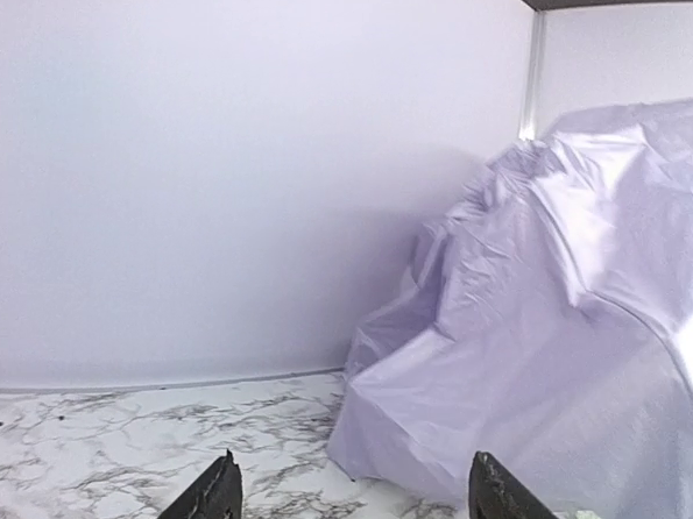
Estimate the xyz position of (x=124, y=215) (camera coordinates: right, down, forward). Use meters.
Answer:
(-0.335, -0.068, 0.527)

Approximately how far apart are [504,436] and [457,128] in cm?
70.0

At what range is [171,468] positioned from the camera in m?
0.408

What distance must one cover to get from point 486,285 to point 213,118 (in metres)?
0.467

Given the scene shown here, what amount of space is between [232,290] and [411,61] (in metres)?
0.562

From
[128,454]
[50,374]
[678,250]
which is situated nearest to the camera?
[678,250]

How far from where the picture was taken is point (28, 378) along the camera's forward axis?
0.480 meters

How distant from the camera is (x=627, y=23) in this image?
65.5 cm

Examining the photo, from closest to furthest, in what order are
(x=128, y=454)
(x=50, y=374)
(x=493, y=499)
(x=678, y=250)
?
(x=493, y=499), (x=678, y=250), (x=128, y=454), (x=50, y=374)

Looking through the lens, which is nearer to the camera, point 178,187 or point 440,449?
point 440,449

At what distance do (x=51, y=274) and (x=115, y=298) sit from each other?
0.112 m

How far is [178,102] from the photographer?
530mm

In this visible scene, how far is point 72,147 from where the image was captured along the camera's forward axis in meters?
0.461

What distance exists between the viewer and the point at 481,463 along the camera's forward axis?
0.085m

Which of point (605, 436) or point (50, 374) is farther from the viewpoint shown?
point (50, 374)

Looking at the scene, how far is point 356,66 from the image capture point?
664 mm

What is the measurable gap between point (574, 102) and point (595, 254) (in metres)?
0.744

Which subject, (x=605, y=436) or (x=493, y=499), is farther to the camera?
(x=605, y=436)

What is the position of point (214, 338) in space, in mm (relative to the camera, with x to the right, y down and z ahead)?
(-229, 135, 648)

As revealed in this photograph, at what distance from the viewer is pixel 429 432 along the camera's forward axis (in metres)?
0.342

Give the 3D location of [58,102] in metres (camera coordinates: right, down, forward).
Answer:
(-0.414, -0.229, 0.432)

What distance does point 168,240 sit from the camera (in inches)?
22.53

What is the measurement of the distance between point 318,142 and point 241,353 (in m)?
0.399
